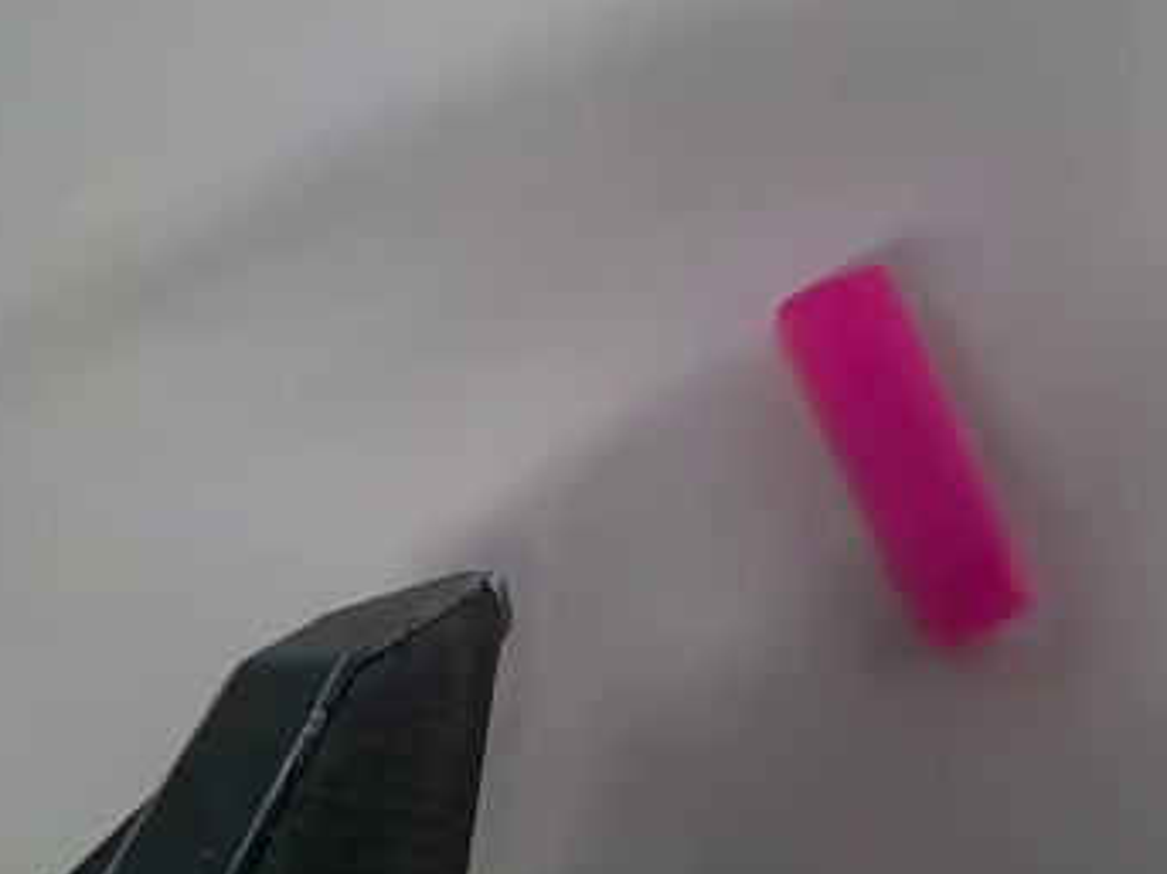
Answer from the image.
[request] What length does the bright pink cap at pixel (848, 334) have?
[reply] Roughly 3.2 centimetres.
